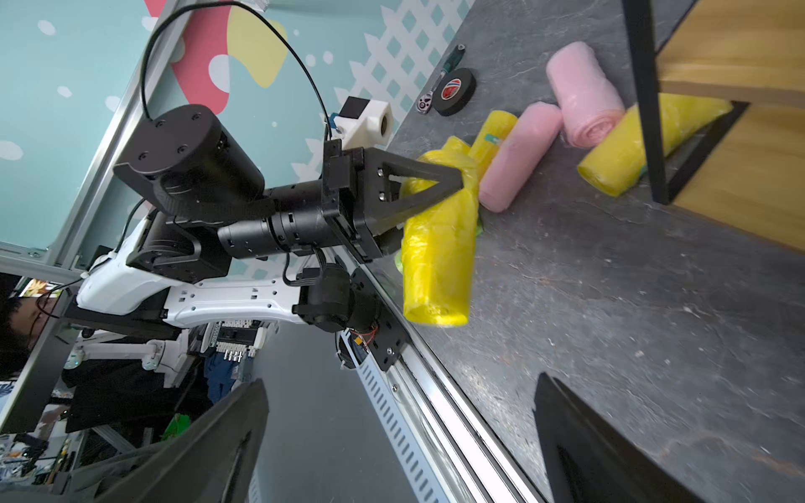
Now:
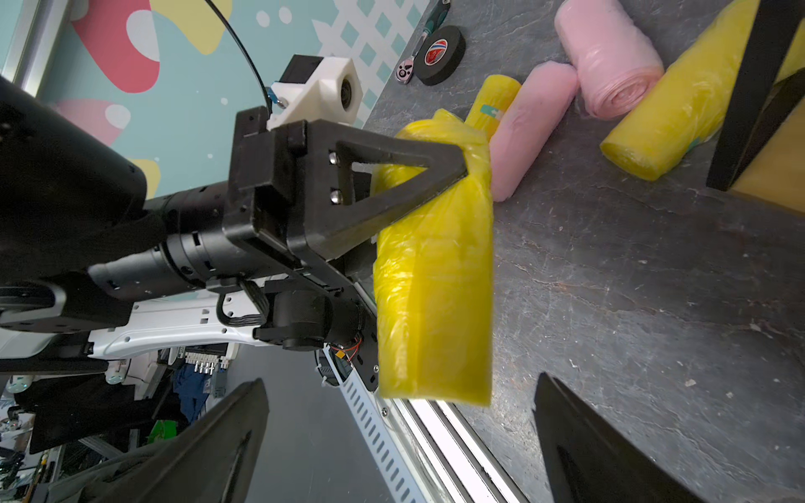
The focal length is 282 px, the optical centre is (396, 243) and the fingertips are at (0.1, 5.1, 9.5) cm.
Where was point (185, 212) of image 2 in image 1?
[283, 200]
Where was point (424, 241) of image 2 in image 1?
[435, 225]
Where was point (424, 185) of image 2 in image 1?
[435, 193]
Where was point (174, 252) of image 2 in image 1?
[275, 224]
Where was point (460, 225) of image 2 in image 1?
[457, 217]
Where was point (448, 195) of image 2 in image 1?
[450, 199]
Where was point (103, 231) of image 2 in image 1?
[243, 203]
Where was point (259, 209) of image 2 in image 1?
[340, 201]
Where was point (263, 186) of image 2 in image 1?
[344, 188]
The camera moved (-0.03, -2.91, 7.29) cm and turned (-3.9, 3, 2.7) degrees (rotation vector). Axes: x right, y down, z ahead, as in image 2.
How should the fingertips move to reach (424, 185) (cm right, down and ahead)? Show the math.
Match in image 1: (435, 193)
Lens distortion: small, but non-square pixels can throw off triangulation
Depth by eye ~ 13.0 cm
Right of the camera ~ 1.3 cm
Down from the camera ~ -2.5 cm
From the fingertips = (right, down, depth) - fingertips = (1.3, -2.5, 13.0) - (0.1, 5.1, 9.5) = (1.2, -7.6, 3.5) cm
Would the fingertips close on that exact spot? no
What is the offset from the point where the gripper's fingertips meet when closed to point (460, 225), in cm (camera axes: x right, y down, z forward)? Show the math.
Match in image 1: (457, 217)
Lens distortion: small, but non-square pixels can throw off triangulation
Depth by eye ~ 12.4 cm
Right of the camera = (x - centre x) * depth / focal length = (460 - 396) * 12.4 / 282 = 2.8 cm
Down from the camera = (y - centre y) * depth / focal length = (225 - 243) * 12.4 / 282 = -0.8 cm
From the fingertips = (right, down, depth) - fingertips = (2.8, -0.8, 12.4) - (0.1, 5.1, 9.5) = (2.7, -5.9, 2.9) cm
Would the fingertips close on that exact spot? no
